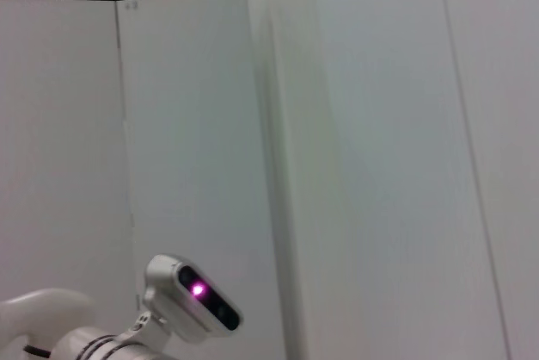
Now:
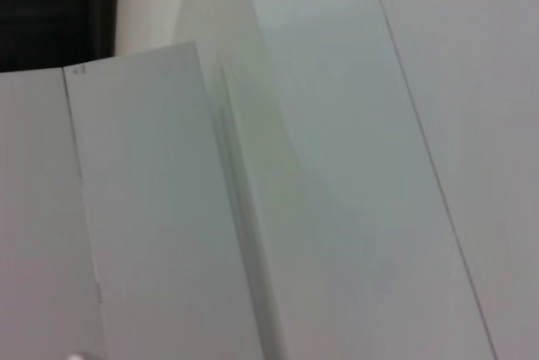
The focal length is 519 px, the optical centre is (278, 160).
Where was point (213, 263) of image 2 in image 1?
[239, 209]
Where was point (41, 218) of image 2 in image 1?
[83, 144]
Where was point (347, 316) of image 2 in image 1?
[362, 274]
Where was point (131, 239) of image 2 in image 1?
[164, 176]
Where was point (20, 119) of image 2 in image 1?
[71, 47]
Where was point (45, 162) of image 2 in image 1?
[91, 92]
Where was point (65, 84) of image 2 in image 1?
[117, 19]
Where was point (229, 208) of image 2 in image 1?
[260, 159]
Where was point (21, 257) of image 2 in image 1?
[61, 178]
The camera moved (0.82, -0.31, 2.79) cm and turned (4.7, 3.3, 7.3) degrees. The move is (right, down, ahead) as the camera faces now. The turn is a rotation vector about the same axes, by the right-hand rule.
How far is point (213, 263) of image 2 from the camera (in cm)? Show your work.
In image 1: (239, 209)
Lens distortion: small
Without the rotation = (239, 209) rotated by (-4.7, -3.3, -7.3) degrees = (218, 259)
Parallax in x = 218 − 213 = 5 px, too small to triangulate
Depth ≈ 131.7 cm
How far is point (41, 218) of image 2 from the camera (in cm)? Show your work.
In image 1: (83, 144)
Lens distortion: small
Without the rotation = (83, 144) rotated by (-4.7, -3.3, -7.3) degrees = (50, 214)
Parallax in x = 50 − 41 = 9 px, too small to triangulate
Depth ≈ 131.6 cm
